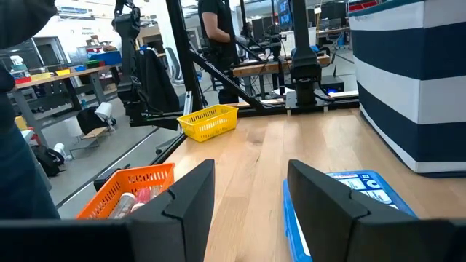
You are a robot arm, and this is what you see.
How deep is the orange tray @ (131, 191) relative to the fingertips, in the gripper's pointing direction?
Around 27 cm forward.
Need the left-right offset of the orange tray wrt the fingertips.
Probably 20 cm left.
